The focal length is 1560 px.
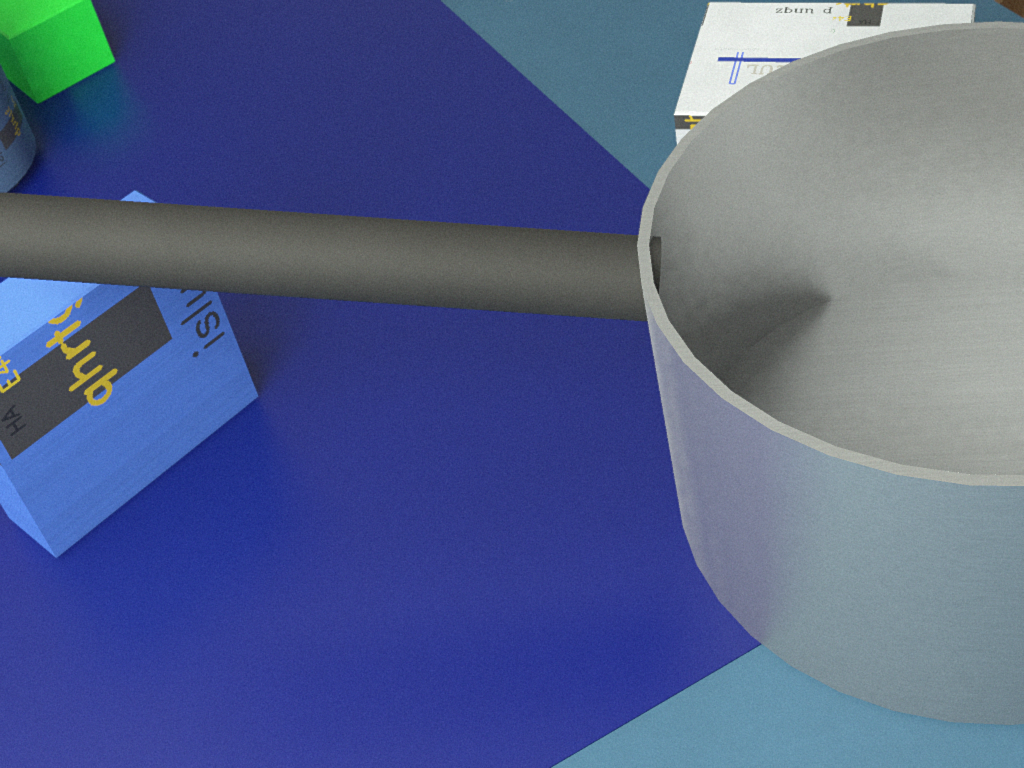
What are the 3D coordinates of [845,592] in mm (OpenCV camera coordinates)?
(79, 49, 369)

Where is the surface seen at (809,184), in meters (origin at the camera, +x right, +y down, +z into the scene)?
(0.089, -0.059, 0.463)

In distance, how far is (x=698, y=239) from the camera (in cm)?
43.9

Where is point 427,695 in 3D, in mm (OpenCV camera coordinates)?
(-23, 84, 422)

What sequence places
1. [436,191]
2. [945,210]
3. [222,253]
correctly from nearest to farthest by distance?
[222,253] → [945,210] → [436,191]

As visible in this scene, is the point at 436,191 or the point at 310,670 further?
the point at 436,191

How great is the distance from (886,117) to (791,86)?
3.6 centimetres

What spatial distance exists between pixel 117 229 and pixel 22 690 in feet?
0.47

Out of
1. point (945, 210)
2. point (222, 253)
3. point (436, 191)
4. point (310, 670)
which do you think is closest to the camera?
point (222, 253)

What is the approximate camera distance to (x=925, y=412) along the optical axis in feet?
1.50

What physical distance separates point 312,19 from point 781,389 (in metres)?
0.31

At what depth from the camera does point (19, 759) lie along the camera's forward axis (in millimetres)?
429

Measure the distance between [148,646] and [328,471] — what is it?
0.254 ft

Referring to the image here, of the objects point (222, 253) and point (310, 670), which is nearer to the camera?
point (222, 253)

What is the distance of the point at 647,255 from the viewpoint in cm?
38.9

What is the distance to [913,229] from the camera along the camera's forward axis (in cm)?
48.4

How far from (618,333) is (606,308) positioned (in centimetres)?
11.5

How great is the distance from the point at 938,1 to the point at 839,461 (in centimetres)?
33.8

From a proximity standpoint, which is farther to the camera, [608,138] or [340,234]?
[608,138]

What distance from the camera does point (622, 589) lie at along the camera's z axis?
0.44 meters

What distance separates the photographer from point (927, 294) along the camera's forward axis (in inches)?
19.40

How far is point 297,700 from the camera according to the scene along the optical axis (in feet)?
1.40

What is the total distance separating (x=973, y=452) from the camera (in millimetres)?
445
